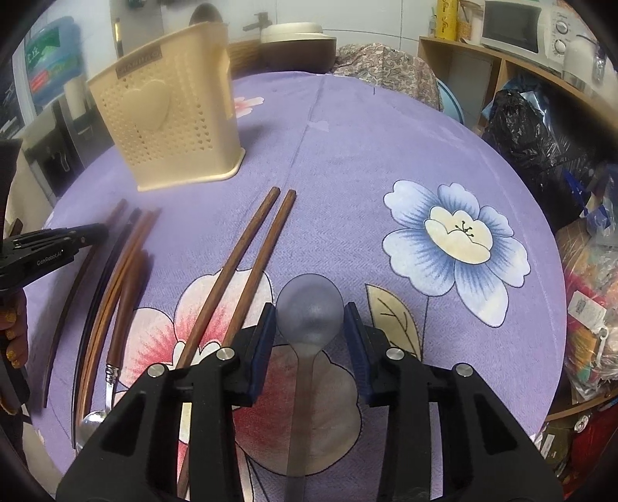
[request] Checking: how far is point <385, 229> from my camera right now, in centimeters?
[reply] 17.0 cm
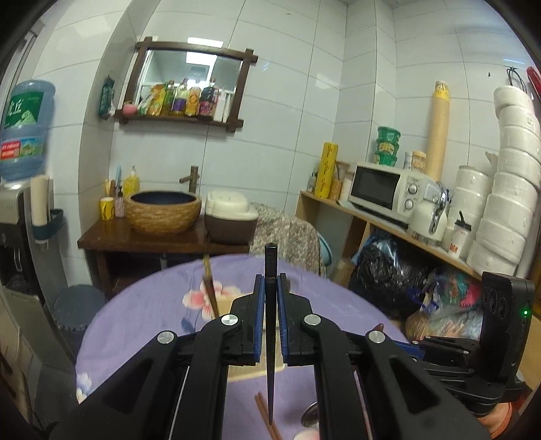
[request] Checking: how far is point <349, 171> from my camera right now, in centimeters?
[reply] 117.9 cm
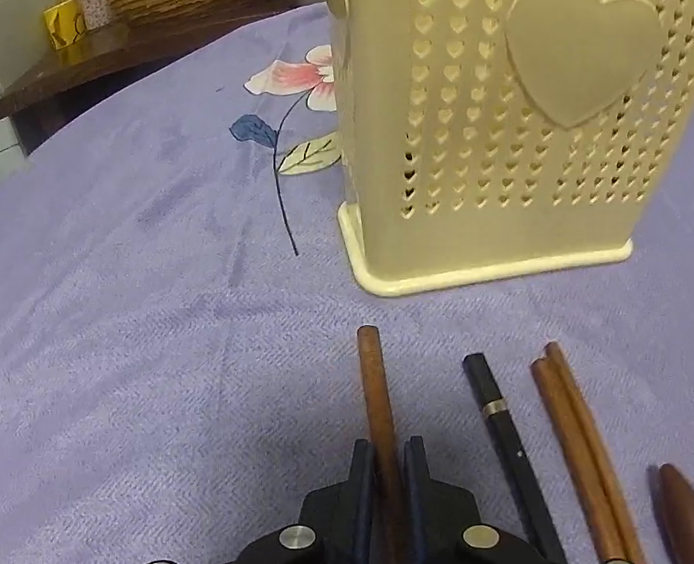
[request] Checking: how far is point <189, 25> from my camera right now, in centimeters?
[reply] 58.8 cm
